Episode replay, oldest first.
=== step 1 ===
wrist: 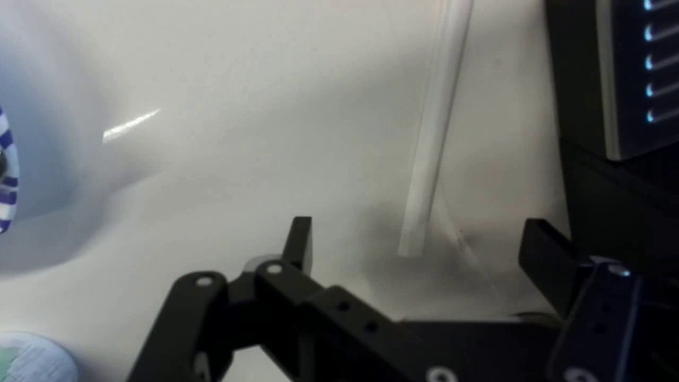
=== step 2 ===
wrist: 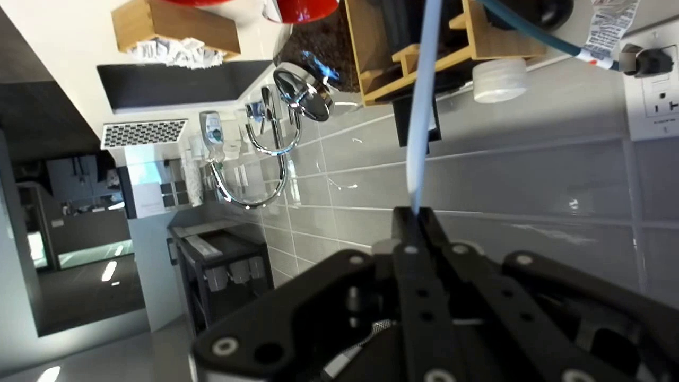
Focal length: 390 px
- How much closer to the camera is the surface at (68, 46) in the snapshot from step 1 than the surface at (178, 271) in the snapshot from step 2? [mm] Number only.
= 3207
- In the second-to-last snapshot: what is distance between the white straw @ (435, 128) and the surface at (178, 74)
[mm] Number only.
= 121
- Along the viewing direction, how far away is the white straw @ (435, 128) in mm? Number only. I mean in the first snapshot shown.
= 189
